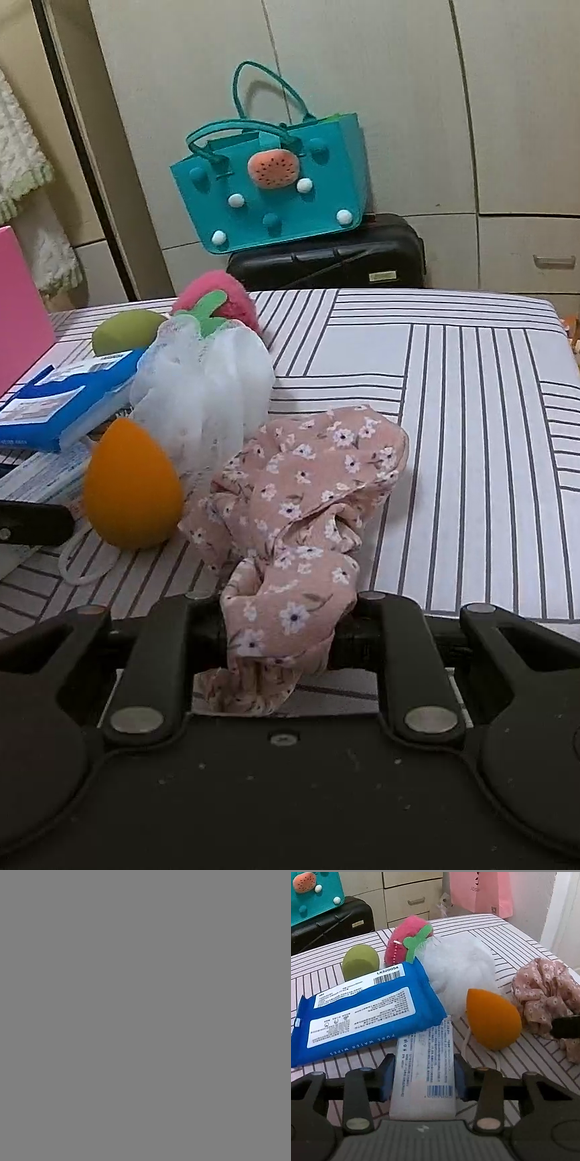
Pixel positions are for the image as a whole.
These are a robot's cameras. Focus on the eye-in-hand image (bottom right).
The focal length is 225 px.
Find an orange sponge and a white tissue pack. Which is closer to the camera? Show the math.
Orange sponge: pixel (492, 1023), depth ≈ 15.6 cm
White tissue pack: pixel (424, 1077), depth ≈ 13.1 cm
Depths: 13.1 < 15.6
Closer: white tissue pack
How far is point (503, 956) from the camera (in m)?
0.28
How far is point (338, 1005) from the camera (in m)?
0.18
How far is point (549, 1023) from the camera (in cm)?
16.6
